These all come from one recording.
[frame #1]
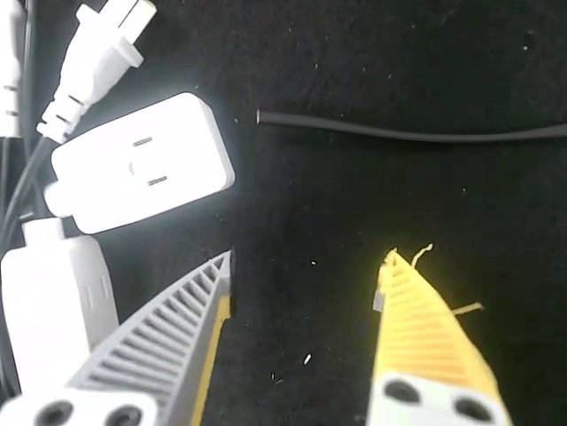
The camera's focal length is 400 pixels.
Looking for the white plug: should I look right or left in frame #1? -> Left.
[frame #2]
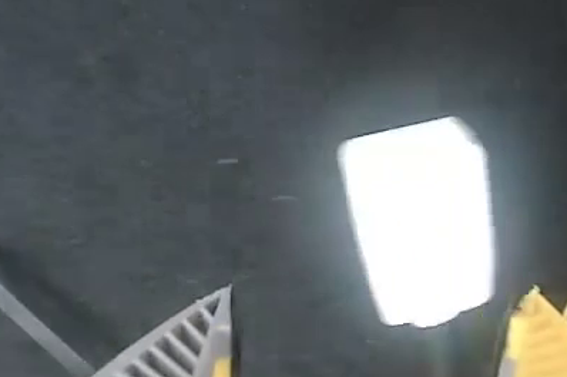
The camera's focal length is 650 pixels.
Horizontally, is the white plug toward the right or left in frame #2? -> Right.
